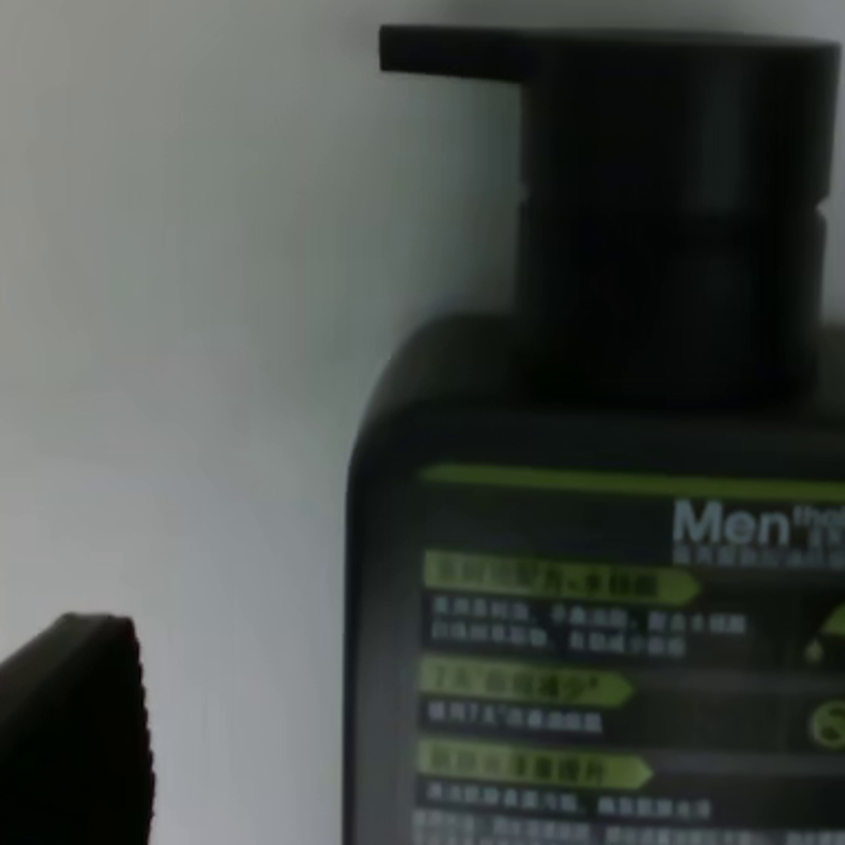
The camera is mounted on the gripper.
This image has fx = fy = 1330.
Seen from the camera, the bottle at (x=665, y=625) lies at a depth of 5 inches.
